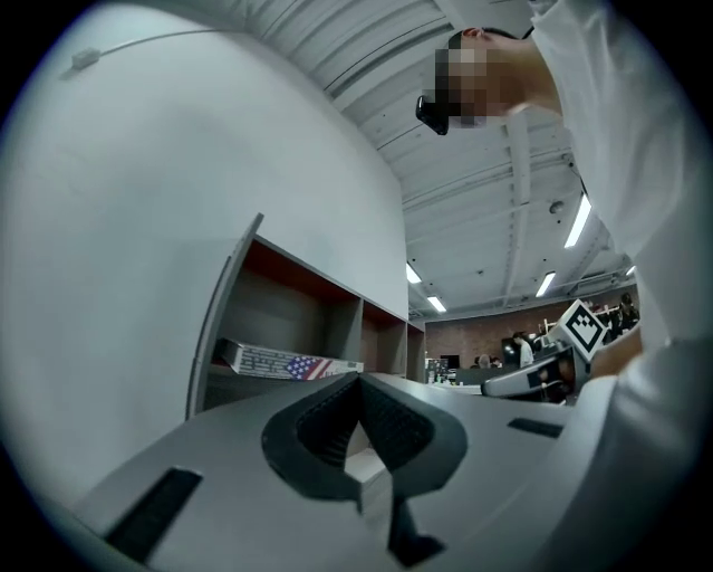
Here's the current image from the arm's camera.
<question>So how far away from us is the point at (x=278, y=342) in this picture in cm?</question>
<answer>roughly 38.2 centimetres</answer>
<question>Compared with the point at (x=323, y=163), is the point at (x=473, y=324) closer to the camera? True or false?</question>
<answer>false</answer>
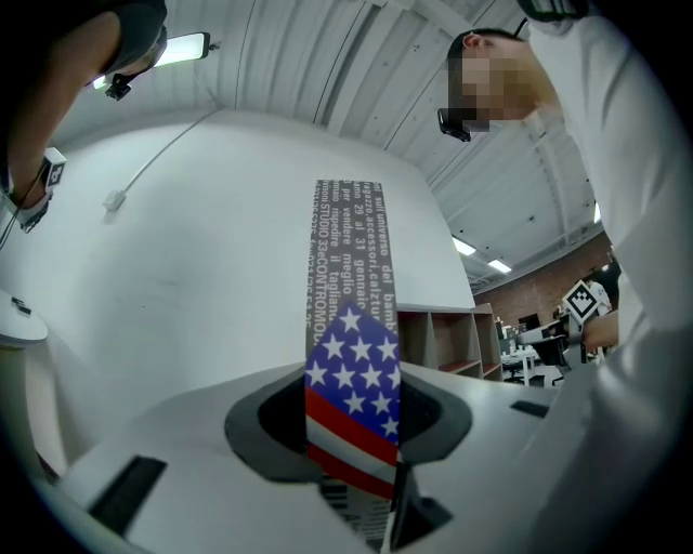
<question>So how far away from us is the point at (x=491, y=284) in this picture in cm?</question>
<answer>roughly 417.8 centimetres</answer>
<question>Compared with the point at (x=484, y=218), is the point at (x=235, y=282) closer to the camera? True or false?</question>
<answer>true</answer>
